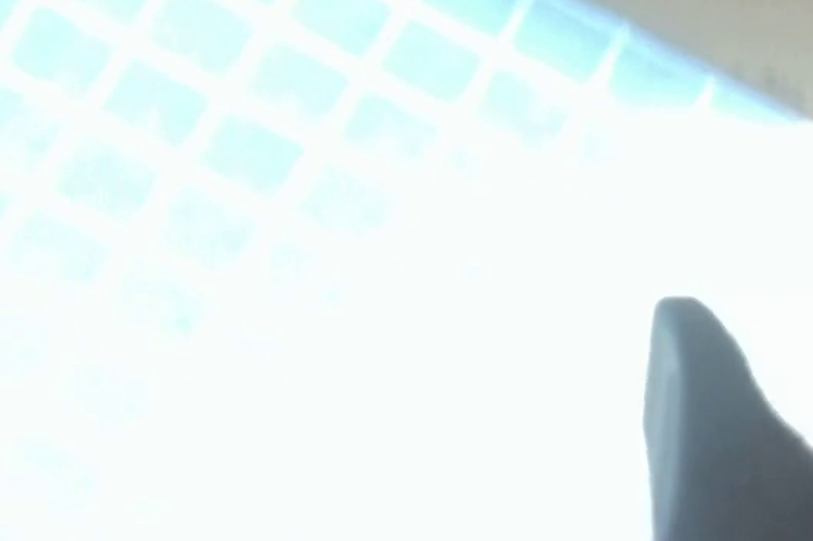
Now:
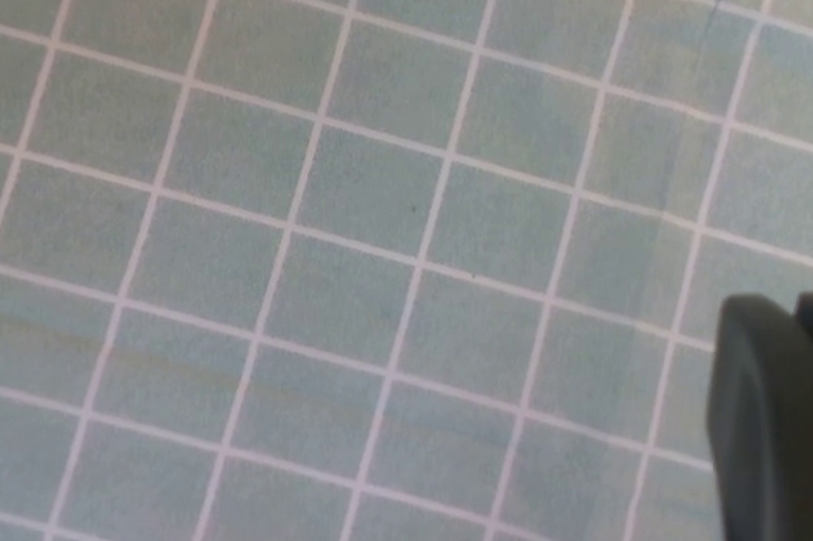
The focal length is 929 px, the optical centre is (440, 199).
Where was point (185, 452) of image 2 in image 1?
out of view
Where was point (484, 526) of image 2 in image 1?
out of view
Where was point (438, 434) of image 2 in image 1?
out of view
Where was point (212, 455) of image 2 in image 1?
out of view
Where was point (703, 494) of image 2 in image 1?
out of view
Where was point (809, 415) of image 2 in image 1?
on the gripper
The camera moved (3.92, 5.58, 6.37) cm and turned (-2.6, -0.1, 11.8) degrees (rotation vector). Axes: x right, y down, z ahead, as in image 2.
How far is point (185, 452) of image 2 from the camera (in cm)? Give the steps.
In image 1: out of view, so can't triangulate
Estimated depth: about 33.3 cm
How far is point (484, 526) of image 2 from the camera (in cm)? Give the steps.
In image 1: out of view, so can't triangulate
Estimated depth: about 33.7 cm
